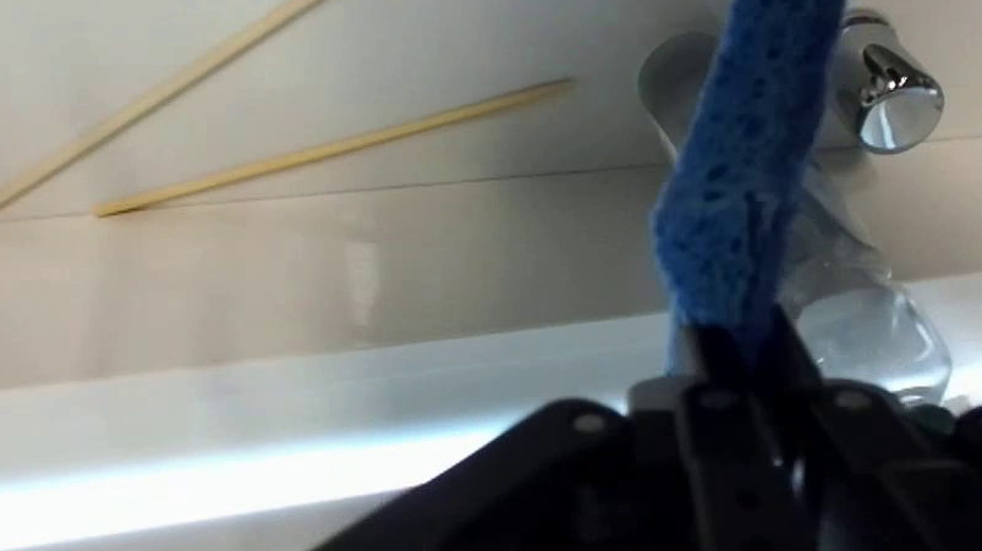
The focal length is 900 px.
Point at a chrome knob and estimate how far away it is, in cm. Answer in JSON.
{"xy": [887, 97], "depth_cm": 38.3}
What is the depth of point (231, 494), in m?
0.385
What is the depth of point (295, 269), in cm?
38.9
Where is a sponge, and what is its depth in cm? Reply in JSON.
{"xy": [730, 194], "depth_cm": 15.6}
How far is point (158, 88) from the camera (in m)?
0.370
